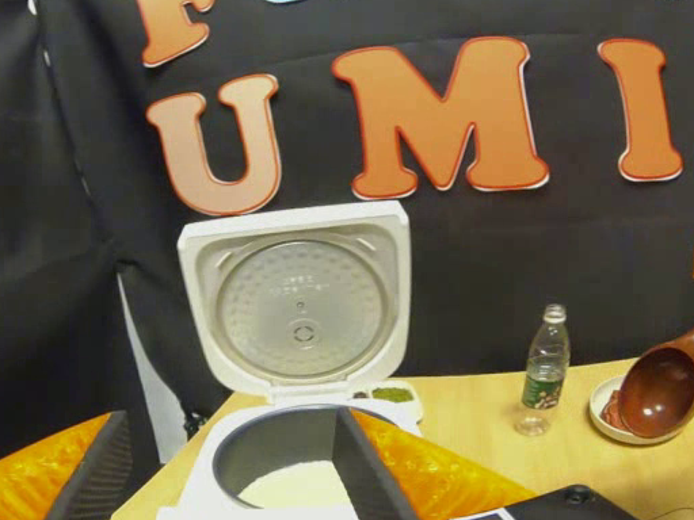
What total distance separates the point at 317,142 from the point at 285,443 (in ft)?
1.971

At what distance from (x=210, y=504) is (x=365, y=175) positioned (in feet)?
2.157

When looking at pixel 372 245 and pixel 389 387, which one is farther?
pixel 389 387

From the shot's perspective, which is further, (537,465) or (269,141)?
(269,141)

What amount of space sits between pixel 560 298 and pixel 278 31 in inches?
31.77

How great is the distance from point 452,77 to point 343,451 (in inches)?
28.92

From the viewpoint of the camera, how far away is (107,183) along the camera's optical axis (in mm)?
979

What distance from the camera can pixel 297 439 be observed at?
1.693 ft

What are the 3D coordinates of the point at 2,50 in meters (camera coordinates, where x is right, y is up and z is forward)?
(-0.812, 0.612, 0.701)

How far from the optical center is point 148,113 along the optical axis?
2.951 ft

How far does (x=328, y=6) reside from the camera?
28.14 inches

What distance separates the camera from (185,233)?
1.423 ft

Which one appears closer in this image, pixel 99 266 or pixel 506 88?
pixel 506 88

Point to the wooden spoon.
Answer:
[662, 382]

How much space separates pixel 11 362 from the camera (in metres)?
0.653

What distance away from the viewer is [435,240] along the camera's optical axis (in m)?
0.804

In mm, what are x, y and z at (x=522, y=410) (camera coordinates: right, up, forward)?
(288, -257, 601)

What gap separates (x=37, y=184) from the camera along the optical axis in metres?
0.797
